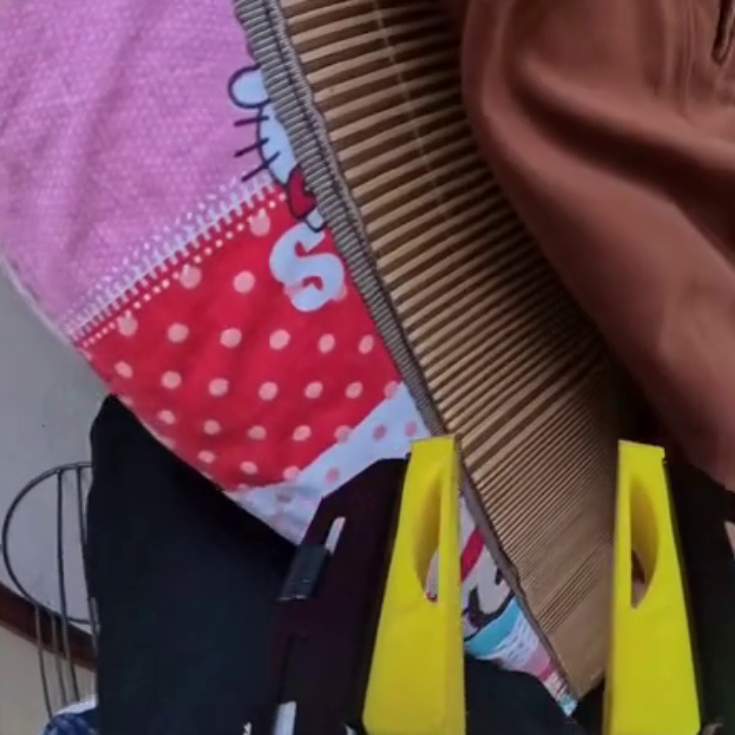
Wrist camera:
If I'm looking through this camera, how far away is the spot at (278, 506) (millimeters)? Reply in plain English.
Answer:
The z-distance from the camera to the spot at (278, 506) is 229 mm.
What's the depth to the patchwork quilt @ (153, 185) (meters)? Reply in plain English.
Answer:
In camera coordinates, the patchwork quilt @ (153, 185) has a depth of 0.147 m.
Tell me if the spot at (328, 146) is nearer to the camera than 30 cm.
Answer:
yep
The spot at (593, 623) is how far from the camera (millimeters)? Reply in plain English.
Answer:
Measured from the camera, the spot at (593, 623) is 511 mm away.
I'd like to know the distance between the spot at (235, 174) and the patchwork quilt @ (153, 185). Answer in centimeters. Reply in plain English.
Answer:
The straight-line distance between the spot at (235, 174) and the patchwork quilt @ (153, 185) is 2.7 cm.
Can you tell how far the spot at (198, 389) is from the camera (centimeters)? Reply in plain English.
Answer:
From the viewpoint of this photo, the spot at (198, 389) is 18.4 cm away.
